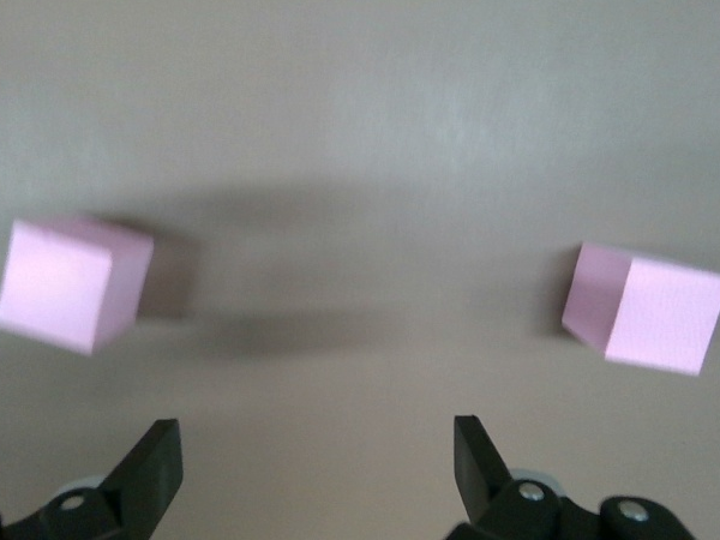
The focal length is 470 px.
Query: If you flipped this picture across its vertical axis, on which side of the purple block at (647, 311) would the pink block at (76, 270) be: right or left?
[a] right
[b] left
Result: a
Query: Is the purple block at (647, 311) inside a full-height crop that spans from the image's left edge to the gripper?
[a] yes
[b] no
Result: b
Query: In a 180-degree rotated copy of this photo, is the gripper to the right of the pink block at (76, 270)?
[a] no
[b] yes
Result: a
